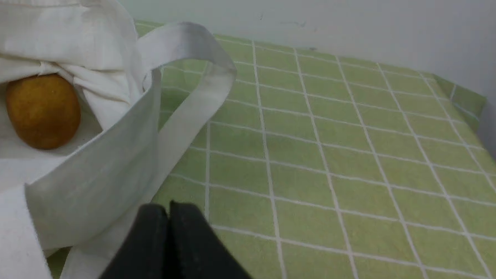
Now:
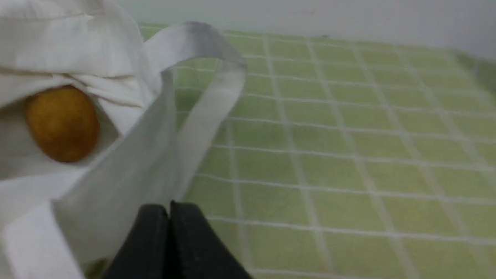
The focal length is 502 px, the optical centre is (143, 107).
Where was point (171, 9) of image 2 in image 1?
[165, 3]
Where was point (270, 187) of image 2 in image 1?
[242, 193]
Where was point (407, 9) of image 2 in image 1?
[394, 31]
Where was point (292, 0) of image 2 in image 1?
[284, 9]
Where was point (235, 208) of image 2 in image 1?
[205, 211]
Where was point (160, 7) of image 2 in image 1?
[154, 0]
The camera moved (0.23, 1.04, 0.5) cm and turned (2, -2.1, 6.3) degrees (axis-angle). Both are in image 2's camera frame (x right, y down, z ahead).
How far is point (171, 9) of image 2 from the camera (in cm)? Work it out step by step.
In image 1: (165, 3)
Lens distortion: small
Corrected for the turn = (165, 3) rotated by (-2, 2.1, -6.3) degrees = (173, 18)
Shift in y = 18 - 9 = 9 px, too small to triangulate
Estimated depth ≈ 57.6 cm
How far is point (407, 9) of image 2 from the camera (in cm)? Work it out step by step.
In image 1: (394, 31)
Lens distortion: small
Corrected for the turn = (394, 31) rotated by (-2, 2.1, -6.3) degrees = (407, 19)
Shift in y = 19 - 9 = 10 px
Pixels from centre = 19 - 107 = -88 px
Depth = (focal length × move down - pixels from centre × move ahead) / shift = (502 × 1.04 - (-88) × 0.5) / 10 = (522.08 - (-44)) / 10 = 566.08 / 10 = 56.6 cm
